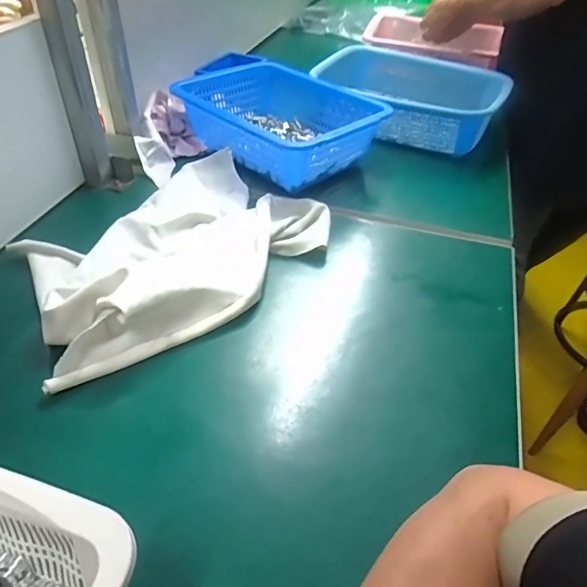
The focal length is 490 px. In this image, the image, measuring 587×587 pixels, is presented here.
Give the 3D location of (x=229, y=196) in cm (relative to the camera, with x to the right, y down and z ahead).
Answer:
(-9.1, -13.8, 69.7)

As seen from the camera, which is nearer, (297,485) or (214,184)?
(297,485)

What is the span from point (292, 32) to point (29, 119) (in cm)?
95.6

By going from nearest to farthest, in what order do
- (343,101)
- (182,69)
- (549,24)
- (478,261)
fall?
(478,261)
(343,101)
(549,24)
(182,69)

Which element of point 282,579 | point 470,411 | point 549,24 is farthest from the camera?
point 549,24

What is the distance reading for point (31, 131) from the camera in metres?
0.614

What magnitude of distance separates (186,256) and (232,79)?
0.433 meters

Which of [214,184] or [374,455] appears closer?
[374,455]

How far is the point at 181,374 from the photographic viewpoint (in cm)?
49.7

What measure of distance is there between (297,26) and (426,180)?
0.733 m

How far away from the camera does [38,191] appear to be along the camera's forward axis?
64.3 centimetres

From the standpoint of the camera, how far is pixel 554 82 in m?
1.072

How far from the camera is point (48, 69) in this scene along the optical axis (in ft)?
2.023

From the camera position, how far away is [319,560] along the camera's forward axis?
370 millimetres

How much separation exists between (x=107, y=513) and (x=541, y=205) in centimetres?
137.3

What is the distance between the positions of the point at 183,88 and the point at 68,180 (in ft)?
0.751

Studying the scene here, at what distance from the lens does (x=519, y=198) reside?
137.4cm

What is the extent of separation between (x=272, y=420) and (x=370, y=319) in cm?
15.9

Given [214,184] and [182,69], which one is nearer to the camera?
[214,184]

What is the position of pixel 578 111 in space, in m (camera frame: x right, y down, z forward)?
(0.612, -0.389, 1.046)

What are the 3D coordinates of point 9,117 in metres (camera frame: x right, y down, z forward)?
(-0.335, -0.208, 0.576)

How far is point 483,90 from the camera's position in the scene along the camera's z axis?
35.44 inches

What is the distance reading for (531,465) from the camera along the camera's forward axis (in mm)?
1338
